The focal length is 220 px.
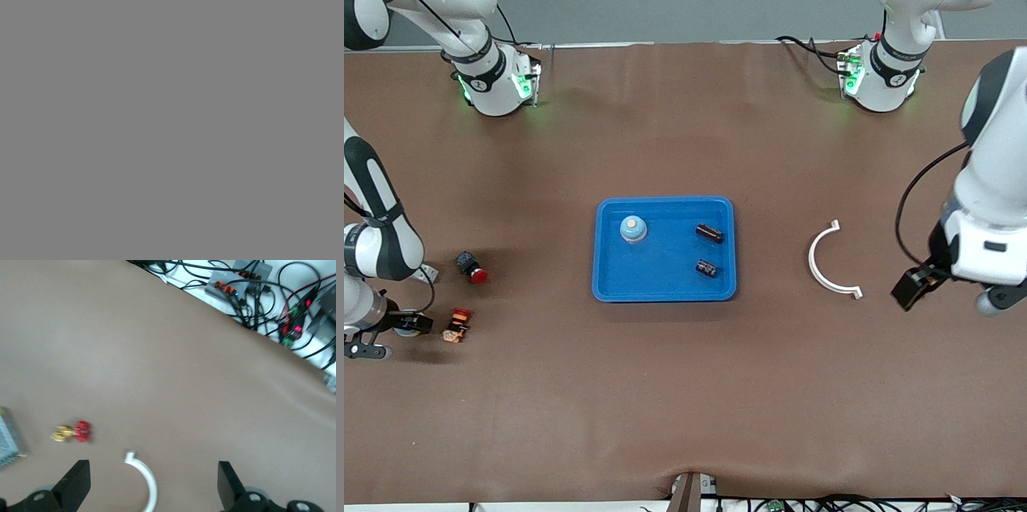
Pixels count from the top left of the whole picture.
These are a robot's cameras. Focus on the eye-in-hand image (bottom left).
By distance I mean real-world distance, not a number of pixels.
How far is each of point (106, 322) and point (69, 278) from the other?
15.4cm

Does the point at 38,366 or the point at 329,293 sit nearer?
the point at 329,293

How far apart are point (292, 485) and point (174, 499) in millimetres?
292

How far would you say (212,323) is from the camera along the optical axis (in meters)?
0.562

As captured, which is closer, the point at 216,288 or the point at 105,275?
the point at 216,288

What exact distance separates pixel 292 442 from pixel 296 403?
0.326 feet

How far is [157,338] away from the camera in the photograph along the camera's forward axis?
1.826 ft

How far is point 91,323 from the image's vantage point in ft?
1.829

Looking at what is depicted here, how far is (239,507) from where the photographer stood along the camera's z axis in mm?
96

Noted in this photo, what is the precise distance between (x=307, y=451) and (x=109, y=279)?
2.193 ft

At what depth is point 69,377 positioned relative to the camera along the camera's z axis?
0.545 meters

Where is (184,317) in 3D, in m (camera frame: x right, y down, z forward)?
(0.041, -0.177, 0.562)

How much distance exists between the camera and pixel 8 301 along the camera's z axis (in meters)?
0.559

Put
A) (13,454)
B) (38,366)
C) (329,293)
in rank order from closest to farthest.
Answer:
(329,293)
(13,454)
(38,366)

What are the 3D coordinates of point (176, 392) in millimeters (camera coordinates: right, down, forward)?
(20, 16, 545)

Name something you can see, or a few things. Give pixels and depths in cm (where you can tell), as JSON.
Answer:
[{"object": "red valve", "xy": [79, 430], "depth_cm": 48.8}, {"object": "metal mesh box", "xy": [1, 438]}]

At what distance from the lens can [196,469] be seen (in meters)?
0.530

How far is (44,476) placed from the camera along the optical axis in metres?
0.523
